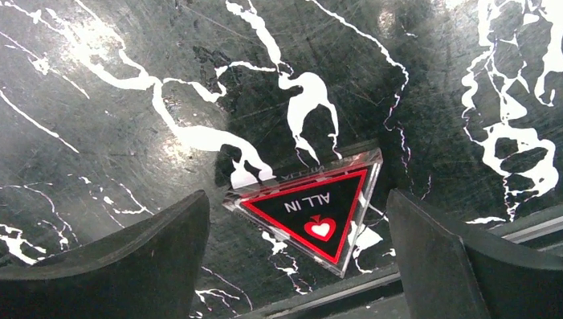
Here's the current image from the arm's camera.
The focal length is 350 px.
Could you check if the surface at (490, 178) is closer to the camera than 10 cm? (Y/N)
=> N
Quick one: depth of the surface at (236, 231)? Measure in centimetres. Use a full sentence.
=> The surface at (236, 231) appears at a camera distance of 17.5 cm.
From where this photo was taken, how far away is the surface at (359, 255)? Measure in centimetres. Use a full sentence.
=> The surface at (359, 255) is at a depth of 17.5 cm.
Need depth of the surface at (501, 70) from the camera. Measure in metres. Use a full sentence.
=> The surface at (501, 70) is at a depth of 0.117 m.
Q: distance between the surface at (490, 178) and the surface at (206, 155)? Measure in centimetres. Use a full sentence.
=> The distance of the surface at (490, 178) from the surface at (206, 155) is about 12.1 cm.
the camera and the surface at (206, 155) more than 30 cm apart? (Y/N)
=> N
